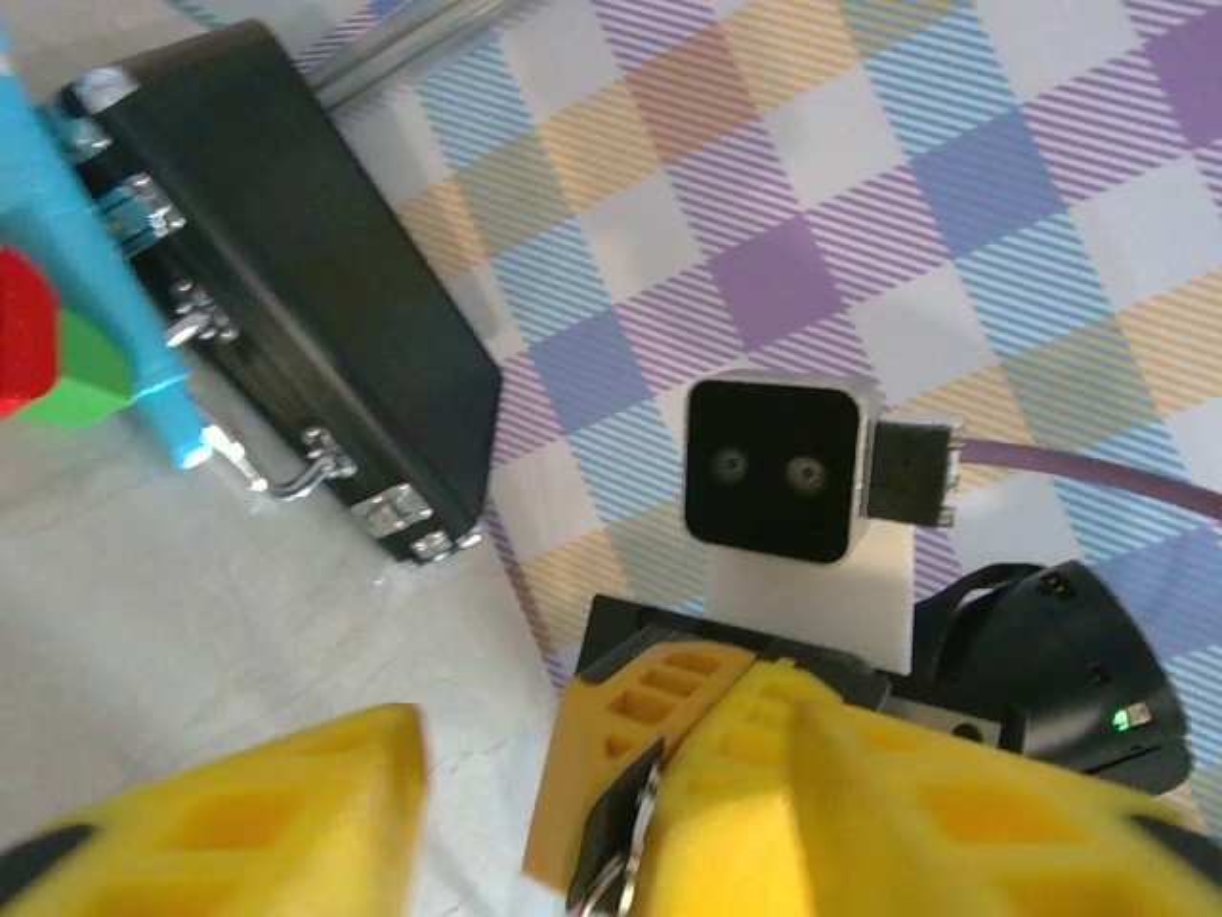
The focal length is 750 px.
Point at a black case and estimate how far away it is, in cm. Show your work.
Location: (287, 268)
Opposite edges: (140, 56), (468, 544)
Apparent size = sqrt((468 - 140)^2 + (544 - 56)^2) = 588 px
True size: about 29.4 cm
Depth = focal length * true size / apparent size = 750 * 29.4 / 588 = 37.5 cm
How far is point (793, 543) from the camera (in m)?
0.175
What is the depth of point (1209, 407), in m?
0.565
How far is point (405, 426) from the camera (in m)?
0.426
